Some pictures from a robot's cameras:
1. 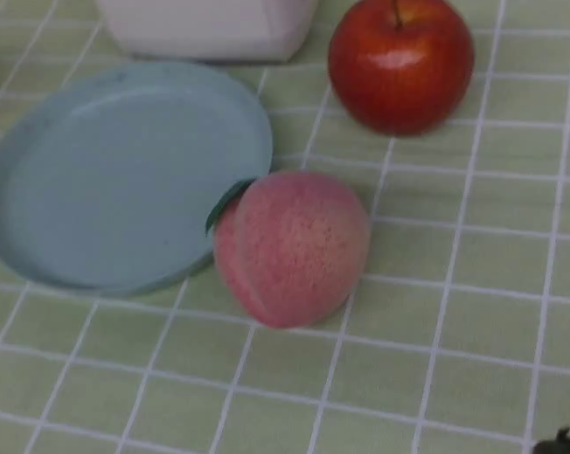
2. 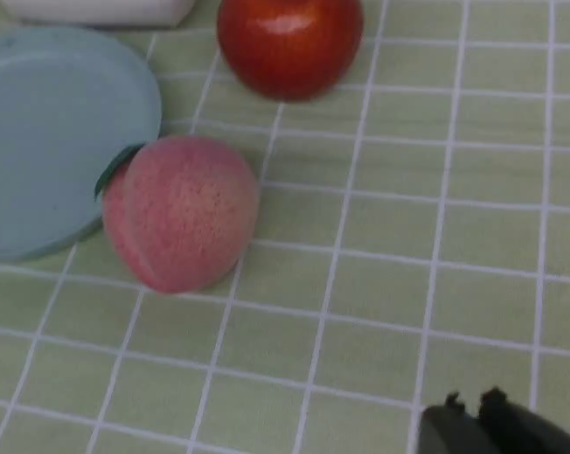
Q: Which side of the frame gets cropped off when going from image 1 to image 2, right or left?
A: left
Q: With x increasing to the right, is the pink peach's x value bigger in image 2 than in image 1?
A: no
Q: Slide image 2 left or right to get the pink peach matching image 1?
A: right
